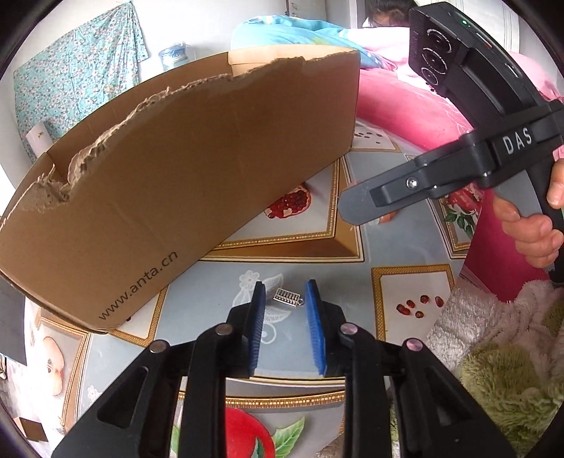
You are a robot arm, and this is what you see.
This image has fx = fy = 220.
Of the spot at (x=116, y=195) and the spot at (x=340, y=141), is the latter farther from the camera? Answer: Yes.
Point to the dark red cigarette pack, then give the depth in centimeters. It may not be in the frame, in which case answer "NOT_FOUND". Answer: NOT_FOUND
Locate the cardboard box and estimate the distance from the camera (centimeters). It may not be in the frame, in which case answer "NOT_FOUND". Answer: (x=197, y=168), 10.8 centimeters
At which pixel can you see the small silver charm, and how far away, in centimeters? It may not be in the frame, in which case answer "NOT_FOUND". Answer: (x=288, y=298), 13.0 centimeters
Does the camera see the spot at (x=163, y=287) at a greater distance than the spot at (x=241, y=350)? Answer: Yes.
